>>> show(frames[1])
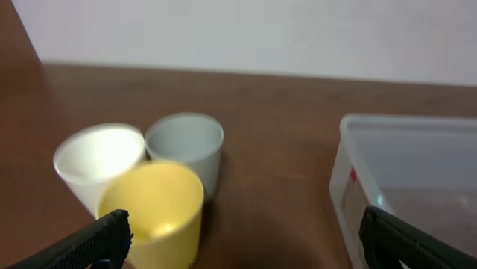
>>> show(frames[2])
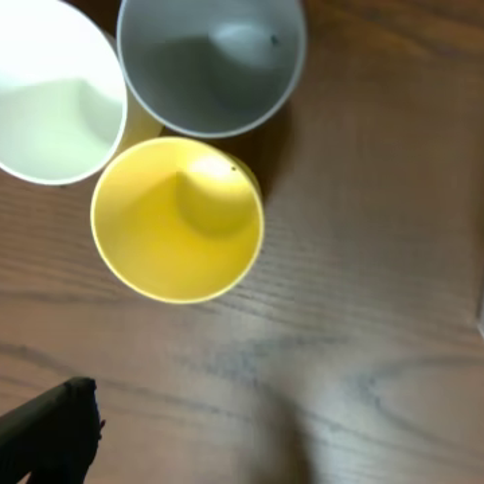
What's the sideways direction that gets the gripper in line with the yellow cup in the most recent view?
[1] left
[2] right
1
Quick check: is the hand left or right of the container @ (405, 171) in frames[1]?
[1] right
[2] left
2
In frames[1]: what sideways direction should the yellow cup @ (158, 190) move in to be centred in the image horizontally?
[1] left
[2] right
2
